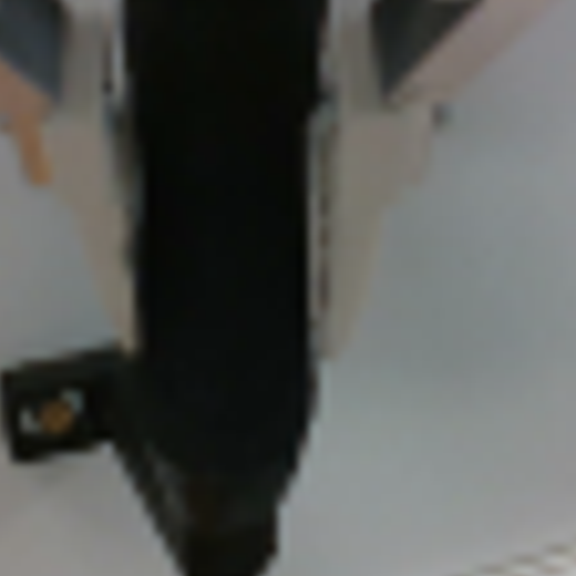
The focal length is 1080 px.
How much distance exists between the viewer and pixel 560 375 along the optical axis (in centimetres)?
31.0

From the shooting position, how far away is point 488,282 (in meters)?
0.279

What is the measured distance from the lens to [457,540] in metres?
0.321

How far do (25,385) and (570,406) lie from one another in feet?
0.552

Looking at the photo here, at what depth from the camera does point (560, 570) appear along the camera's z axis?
340 mm

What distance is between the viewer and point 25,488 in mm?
241

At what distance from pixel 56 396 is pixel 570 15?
144 millimetres

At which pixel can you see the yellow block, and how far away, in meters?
[56,416], 0.227 meters

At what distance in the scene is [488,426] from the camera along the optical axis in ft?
1.002

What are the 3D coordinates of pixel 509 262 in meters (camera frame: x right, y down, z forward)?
(0.057, -0.007, 0.279)

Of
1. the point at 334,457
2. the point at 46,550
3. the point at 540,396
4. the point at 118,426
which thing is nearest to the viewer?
the point at 118,426

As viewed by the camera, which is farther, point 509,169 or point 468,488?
point 468,488

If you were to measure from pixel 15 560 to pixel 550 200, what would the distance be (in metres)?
0.157

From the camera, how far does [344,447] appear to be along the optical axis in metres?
0.281

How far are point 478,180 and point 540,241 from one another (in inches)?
1.22

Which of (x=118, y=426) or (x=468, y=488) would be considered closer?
(x=118, y=426)

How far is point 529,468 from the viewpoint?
0.322 metres

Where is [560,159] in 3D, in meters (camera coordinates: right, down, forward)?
(0.068, -0.032, 0.271)
